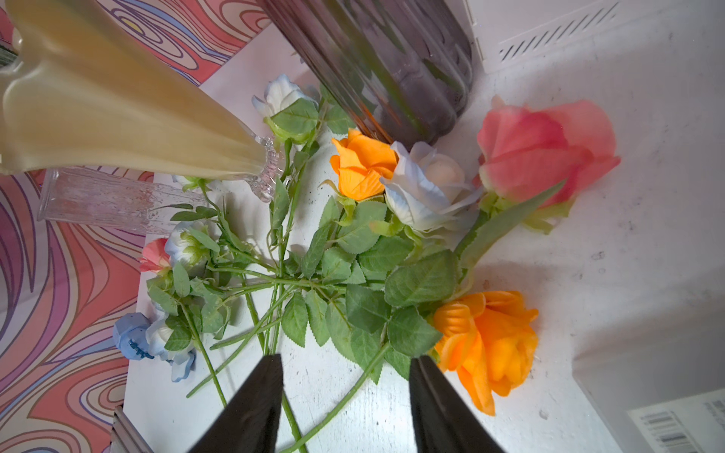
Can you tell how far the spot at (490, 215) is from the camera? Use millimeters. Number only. 157
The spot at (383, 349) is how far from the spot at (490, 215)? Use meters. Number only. 0.128
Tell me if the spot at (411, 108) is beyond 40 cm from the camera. no
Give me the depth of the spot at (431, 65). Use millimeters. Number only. 168
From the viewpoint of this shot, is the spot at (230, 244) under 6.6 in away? no
